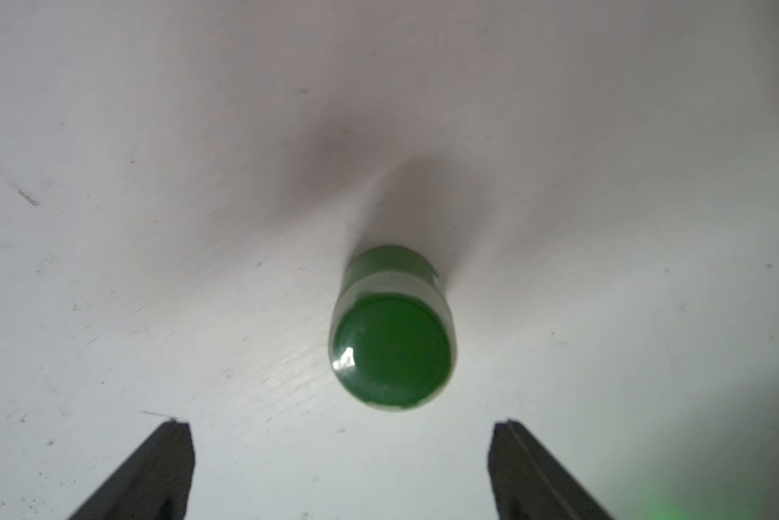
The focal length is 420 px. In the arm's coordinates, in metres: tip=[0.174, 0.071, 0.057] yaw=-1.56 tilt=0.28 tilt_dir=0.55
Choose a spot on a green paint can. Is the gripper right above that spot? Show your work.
Green paint can: pixel (391, 348)
Where the gripper would land: (348, 396)
Offset right in the image ~ 0.010 m
Offset up in the image ~ 0.015 m
Image right, in the arm's axes = (cos(yaw), sin(yaw)) = (cos(-1.56), sin(-1.56)) = (0.011, -1.000)
Image up, in the arm's axes = (-sin(yaw), cos(yaw)) = (1.000, 0.011)
Move = offset right * image right + offset up * image up = 0.010 * (0.011, -1.000) + 0.015 * (1.000, 0.011) = (0.015, -0.010) m
New position = tip + move = (0.174, 0.071) + (0.015, -0.010) = (0.189, 0.061) m
Length of the move = sqrt(0.015**2 + (-0.010)**2) = 0.018 m
Lined up (within 0.02 m)? 0.018 < 0.02, so yes
